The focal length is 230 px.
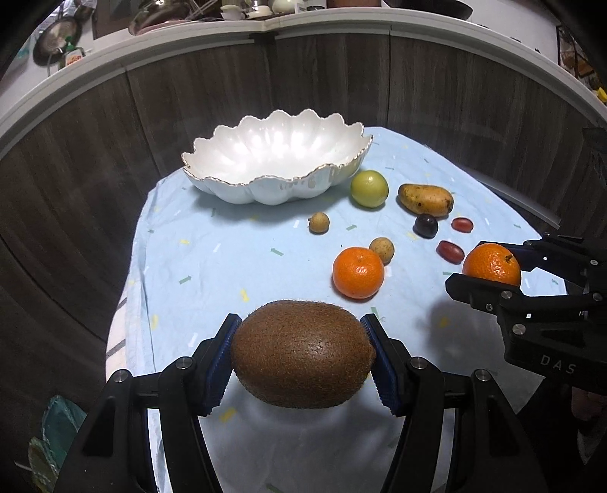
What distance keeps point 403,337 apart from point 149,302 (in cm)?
24.3

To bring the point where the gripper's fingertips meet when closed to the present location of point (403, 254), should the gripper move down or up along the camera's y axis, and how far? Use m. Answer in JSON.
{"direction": "up", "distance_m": 0.038}

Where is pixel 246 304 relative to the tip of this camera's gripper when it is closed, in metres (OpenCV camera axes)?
(-0.048, 0.006, 0.070)

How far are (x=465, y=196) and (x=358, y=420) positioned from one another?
1.121 feet

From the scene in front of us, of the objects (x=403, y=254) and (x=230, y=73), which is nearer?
(x=403, y=254)

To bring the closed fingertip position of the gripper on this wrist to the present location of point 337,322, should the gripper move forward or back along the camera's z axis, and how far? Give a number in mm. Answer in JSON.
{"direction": "back", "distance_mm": 46}

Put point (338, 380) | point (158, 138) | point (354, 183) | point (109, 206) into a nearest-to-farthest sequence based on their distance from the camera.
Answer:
point (338, 380) < point (354, 183) < point (109, 206) < point (158, 138)

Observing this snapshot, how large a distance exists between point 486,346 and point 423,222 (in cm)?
15.0

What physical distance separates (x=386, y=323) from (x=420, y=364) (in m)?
0.114

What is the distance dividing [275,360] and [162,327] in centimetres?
16.6

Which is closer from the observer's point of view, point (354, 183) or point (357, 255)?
point (357, 255)

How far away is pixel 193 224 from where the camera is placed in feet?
0.926

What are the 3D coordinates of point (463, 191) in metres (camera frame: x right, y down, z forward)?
(0.262, -0.107, 0.298)

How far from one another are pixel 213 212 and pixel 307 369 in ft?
0.891

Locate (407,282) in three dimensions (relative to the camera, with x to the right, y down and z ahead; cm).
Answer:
(10.1, 2.3, 20.4)

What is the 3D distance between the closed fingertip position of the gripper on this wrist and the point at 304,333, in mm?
52

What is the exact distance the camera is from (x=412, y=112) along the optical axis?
17.61 inches

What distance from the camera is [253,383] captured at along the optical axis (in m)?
0.077

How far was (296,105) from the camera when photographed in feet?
2.008

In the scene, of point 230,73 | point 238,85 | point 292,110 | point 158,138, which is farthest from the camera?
point 292,110

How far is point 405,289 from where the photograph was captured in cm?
19.9

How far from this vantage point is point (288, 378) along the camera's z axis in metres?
0.073

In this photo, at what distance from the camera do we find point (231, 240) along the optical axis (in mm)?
258

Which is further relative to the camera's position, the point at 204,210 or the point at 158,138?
the point at 158,138

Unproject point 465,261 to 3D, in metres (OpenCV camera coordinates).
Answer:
(0.112, 0.003, 0.130)

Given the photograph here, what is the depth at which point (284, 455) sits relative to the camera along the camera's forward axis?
11.5 centimetres

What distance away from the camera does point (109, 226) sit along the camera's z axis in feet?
1.252
